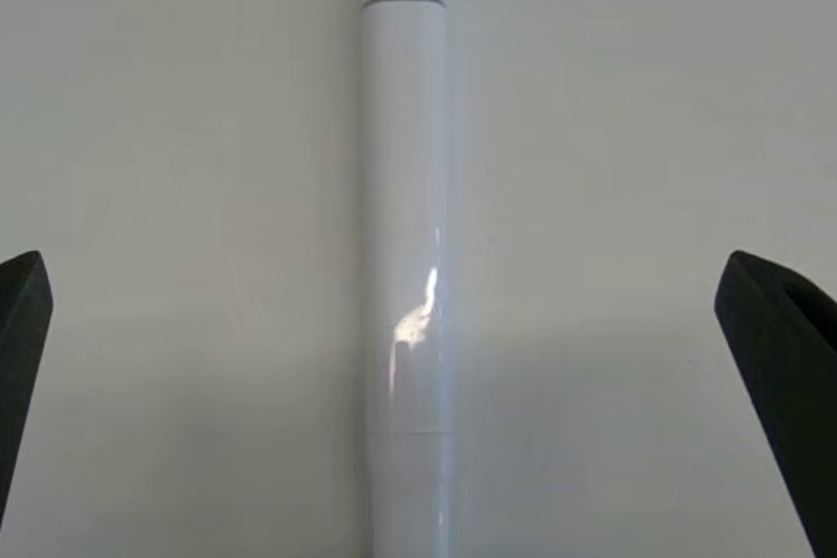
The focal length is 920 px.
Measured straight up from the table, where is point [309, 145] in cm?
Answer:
0.0
